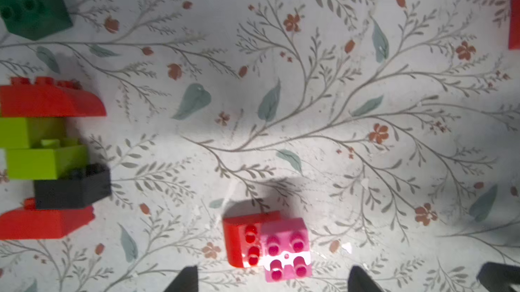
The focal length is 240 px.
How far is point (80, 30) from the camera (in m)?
0.178
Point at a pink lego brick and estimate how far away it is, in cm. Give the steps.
Position in the image: (285, 244)
Opposite edges: (262, 252), (309, 247)
Apparent span = sqrt((309 - 262)^2 + (252 - 247)^2) = 47 px
True span ≈ 3.0 cm
Depth = focal length * true span / apparent span = 240 * 3.0 / 47 = 15.3 cm
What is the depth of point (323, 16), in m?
0.181
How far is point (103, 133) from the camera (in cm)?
18.4
